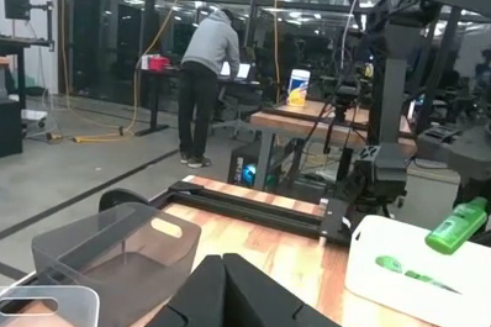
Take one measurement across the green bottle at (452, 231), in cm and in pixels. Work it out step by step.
True span ~ 10.1 cm
Opposite edges: (435, 249), (485, 199)
Apparent span = sqrt((485 - 435)**2 + (249 - 199)**2) = 71 px
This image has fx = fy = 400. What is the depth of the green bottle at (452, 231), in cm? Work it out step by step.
Depth = focal length * true span / apparent span = 400 * 10.1 / 71 = 56.9 cm
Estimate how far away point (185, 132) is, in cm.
351.9
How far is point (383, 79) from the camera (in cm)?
65.5
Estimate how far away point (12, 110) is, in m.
3.32
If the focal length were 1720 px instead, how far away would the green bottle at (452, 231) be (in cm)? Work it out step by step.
Depth = focal length * true span / apparent span = 1720 * 10.1 / 71 = 244.7 cm
